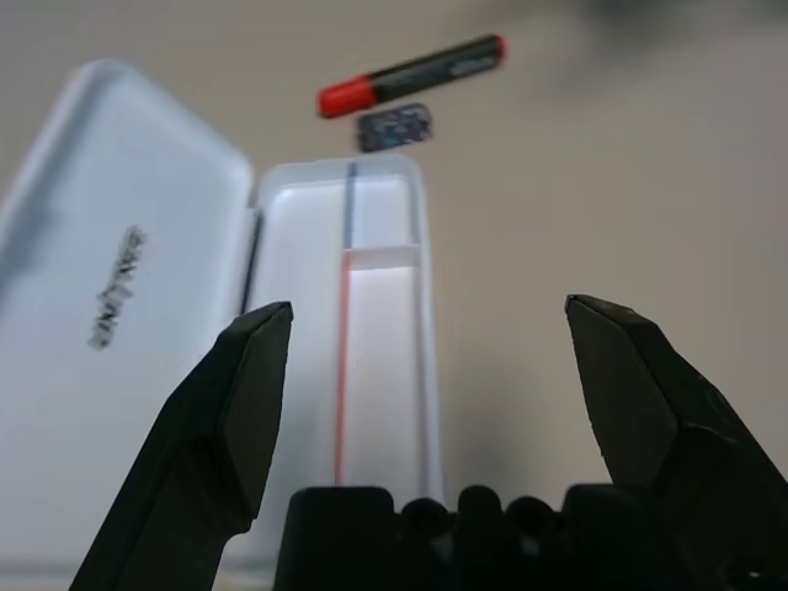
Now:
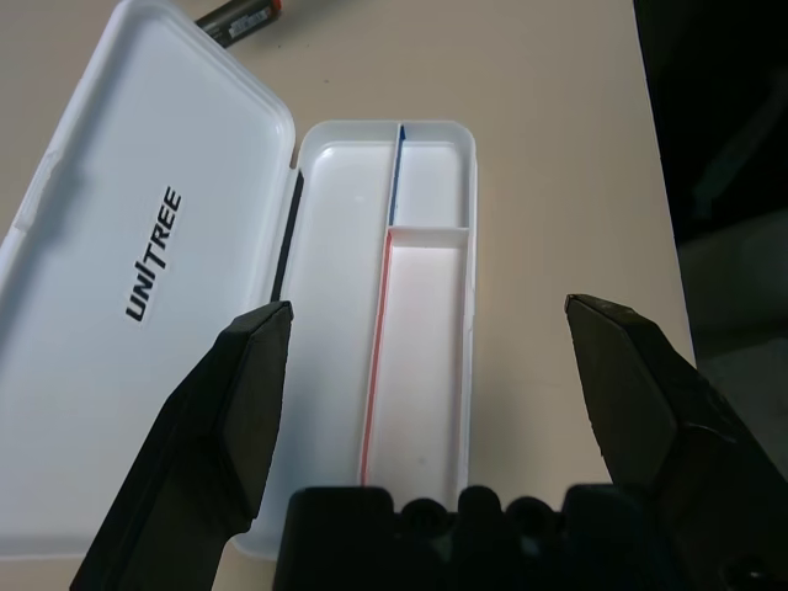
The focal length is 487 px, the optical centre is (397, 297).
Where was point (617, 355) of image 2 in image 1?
on the gripper
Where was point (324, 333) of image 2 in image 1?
[511, 390]
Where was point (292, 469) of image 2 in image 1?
hidden
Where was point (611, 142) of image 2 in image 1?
out of view
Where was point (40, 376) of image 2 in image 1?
hidden
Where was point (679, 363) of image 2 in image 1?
on the gripper
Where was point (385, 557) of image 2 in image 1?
on the gripper
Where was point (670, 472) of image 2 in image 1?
on the gripper
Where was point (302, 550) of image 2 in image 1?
on the gripper
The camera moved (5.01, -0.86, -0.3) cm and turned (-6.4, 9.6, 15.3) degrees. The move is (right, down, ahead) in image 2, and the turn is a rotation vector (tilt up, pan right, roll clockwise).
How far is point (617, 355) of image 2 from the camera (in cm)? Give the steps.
In image 1: it moves with the camera, so can't triangulate
Estimated depth ≈ 9.7 cm
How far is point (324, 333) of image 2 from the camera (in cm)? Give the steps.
In image 1: (511, 390)
Lens distortion: small
Corrected for the turn = (511, 390) rotated by (6.4, -9.6, -15.3) degrees = (440, 312)
Parallax in x = 440 − 324 = 116 px
Pixels from centre = 440 − 397 = 43 px
Depth = (focal length × move right − pixels from centre × move ahead) ÷ parallax = (487 × 5.01 − 43 × (-0.3)) ÷ 116 = (2439.87 − (-12.9)) ÷ 116 = 2452.77 ÷ 116 = 21.1 cm
